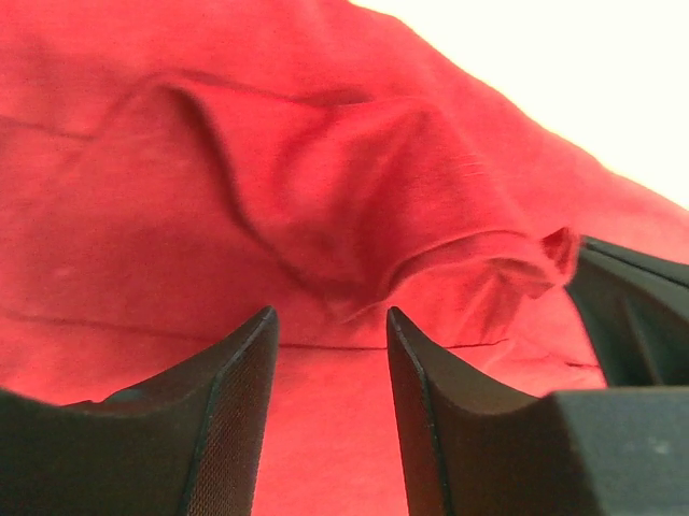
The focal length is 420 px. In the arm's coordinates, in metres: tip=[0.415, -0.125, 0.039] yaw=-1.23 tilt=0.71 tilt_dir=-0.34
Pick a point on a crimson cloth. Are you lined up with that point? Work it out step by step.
Crimson cloth: pixel (213, 161)
Where the gripper would land if lowered vertically: (311, 300)
Offset right in the picture ~ -0.031 m
Offset up in the picture ~ 0.053 m
Picture right, in the arm's axes = (cos(yaw), sin(yaw)) = (cos(-1.23), sin(-1.23)) = (0.334, -0.942)
Picture up, in the arm's axes = (-sin(yaw), cos(yaw)) = (0.942, 0.334)
Move = offset right * picture right + offset up * picture up = -0.031 * (0.334, -0.942) + 0.053 * (0.942, 0.334) = (0.040, 0.047) m
New position = tip + move = (0.415, -0.125) + (0.040, 0.047) = (0.455, -0.078) m
Length of the move = sqrt(0.040**2 + 0.047**2) = 0.062 m
Lined up (within 0.02 m)? 0.062 >= 0.02, so no
